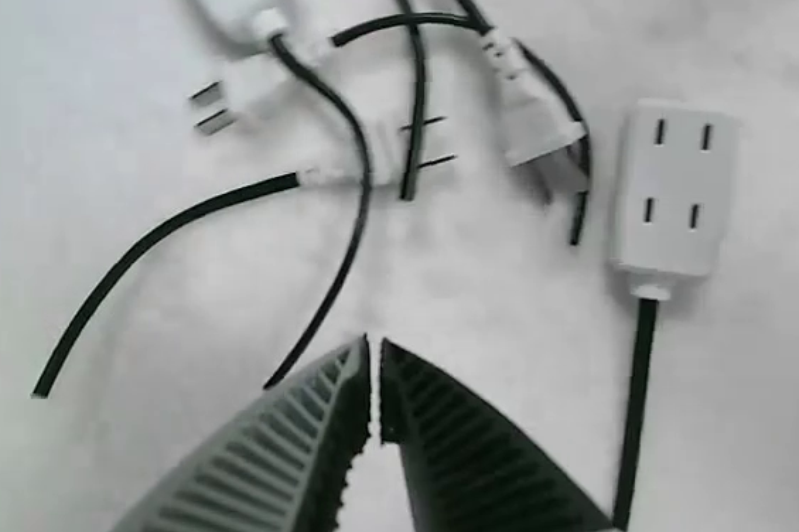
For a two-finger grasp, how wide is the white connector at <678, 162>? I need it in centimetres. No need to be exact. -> 3
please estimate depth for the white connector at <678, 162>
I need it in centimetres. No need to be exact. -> 18
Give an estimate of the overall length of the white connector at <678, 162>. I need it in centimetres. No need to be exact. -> 6
